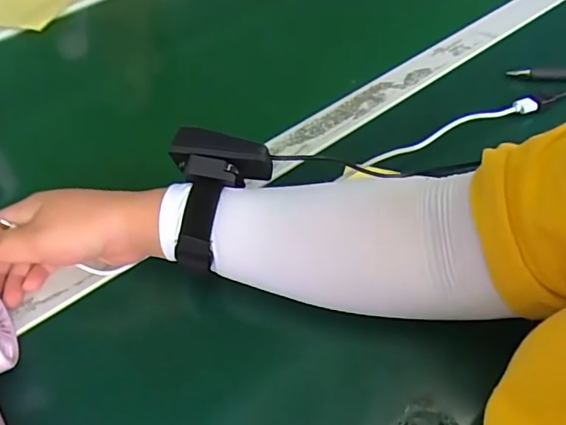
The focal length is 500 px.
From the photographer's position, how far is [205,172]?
0.34 metres

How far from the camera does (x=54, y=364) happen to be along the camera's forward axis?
0.35 metres

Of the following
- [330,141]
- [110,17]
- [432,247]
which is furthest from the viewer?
[110,17]

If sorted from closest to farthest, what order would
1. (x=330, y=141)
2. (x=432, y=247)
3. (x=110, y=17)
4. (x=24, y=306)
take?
(x=432, y=247) < (x=24, y=306) < (x=330, y=141) < (x=110, y=17)

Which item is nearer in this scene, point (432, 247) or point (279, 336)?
point (432, 247)

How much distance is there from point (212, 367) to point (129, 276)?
0.09 m

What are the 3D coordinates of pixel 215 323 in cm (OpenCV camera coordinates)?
(-5.0, 8.3, 37.7)

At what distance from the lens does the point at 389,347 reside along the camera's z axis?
0.34m

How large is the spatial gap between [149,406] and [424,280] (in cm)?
21.7

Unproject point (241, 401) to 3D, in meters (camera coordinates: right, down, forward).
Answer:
(-0.030, 0.138, 0.370)

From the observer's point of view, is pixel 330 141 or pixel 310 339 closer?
pixel 310 339

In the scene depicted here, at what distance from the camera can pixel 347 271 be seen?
0.30m

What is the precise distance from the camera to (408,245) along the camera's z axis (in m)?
0.29

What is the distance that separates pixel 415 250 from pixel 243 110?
0.89 meters

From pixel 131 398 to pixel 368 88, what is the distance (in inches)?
13.52

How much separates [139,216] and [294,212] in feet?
0.34

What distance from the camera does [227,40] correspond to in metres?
0.96

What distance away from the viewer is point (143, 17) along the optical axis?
89.1 cm

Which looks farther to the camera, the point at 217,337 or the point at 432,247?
the point at 217,337

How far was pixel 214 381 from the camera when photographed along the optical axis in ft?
1.23

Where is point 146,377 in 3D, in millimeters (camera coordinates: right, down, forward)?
(-100, 120, 370)

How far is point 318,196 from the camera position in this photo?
12.85 inches

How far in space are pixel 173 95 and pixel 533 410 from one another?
39.66 inches
